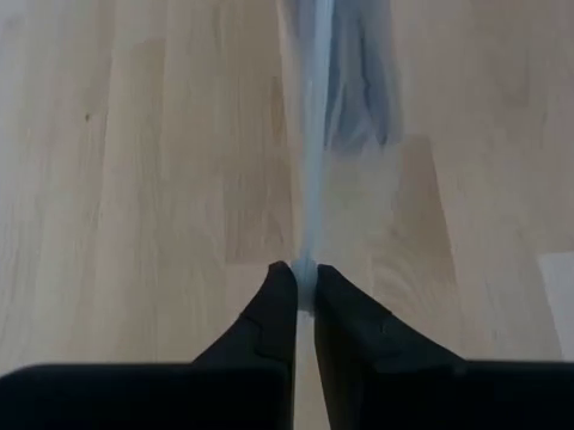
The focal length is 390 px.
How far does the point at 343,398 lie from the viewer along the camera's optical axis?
2.89 inches

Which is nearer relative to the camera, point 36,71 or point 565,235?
point 565,235

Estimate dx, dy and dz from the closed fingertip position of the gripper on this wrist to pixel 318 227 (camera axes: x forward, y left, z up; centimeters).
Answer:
(12.1, -1.4, 1.3)

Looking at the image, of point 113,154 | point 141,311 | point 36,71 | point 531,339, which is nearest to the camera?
point 531,339

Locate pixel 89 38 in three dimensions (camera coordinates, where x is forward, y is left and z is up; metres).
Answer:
(0.286, 0.151, 0.134)

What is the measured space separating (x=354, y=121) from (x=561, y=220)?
12.7cm

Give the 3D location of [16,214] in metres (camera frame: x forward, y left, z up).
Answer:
(0.255, 0.186, 0.000)

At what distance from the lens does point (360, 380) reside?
64 millimetres

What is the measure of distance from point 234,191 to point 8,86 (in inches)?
7.96

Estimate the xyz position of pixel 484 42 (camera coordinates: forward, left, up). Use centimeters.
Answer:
(25.0, -12.4, 10.9)

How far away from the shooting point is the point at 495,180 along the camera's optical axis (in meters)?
0.228

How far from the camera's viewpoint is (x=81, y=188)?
255mm

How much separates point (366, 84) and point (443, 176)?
7.6 centimetres

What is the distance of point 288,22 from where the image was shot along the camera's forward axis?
27.0 centimetres

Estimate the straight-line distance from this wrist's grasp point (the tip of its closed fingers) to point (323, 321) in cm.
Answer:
2.5

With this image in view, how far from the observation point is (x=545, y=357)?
20.1 centimetres

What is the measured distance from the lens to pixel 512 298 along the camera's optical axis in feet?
0.691

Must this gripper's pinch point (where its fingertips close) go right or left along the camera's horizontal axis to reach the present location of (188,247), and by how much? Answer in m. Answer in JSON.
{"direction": "left", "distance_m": 0.065}

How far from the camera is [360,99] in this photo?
249 mm

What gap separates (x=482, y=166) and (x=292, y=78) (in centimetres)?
13.0

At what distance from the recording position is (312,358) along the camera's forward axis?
0.696ft

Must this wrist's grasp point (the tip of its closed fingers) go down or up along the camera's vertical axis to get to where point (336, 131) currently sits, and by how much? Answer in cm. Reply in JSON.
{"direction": "up", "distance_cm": 7.2}

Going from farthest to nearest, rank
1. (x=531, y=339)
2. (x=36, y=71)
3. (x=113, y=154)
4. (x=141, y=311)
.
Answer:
(x=36, y=71) → (x=113, y=154) → (x=141, y=311) → (x=531, y=339)

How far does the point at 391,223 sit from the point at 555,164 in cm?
9.8

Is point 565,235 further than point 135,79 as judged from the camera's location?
No

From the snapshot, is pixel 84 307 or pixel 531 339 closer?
pixel 531 339

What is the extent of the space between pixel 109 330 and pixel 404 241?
183 millimetres
